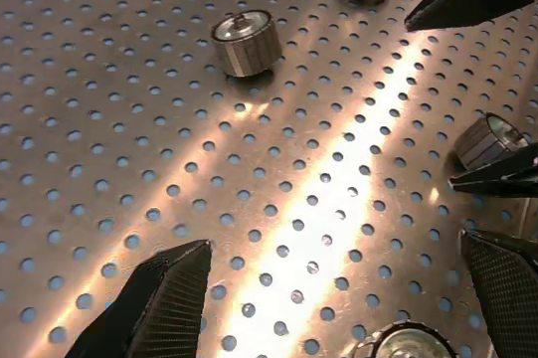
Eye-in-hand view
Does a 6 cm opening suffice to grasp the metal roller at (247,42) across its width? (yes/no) yes
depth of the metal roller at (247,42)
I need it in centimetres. 24.7
